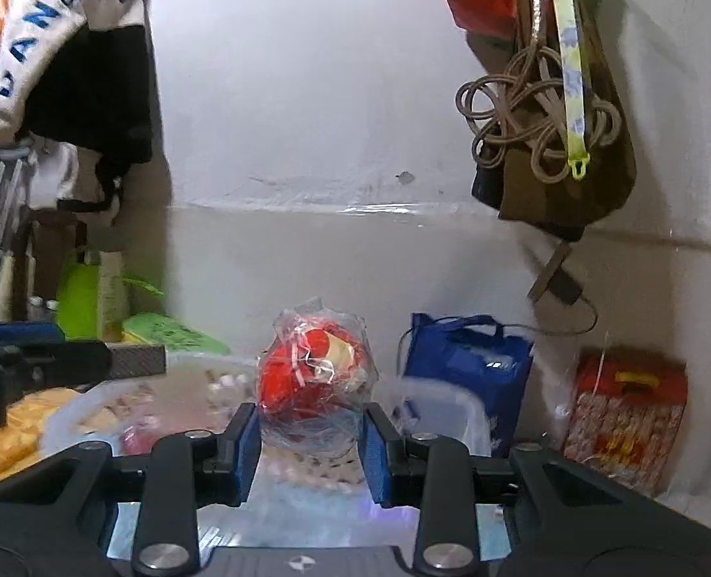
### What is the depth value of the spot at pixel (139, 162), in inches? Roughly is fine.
It's about 44 in away.

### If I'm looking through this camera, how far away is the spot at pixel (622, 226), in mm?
That's 876 mm.

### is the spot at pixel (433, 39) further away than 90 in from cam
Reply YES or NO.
NO.

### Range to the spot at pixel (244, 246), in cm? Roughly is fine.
The camera is 115 cm from the spot at pixel (244, 246).

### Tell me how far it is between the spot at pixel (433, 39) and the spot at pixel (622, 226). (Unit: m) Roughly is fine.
Approximately 0.55 m.

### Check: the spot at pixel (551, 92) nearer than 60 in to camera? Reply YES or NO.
YES.

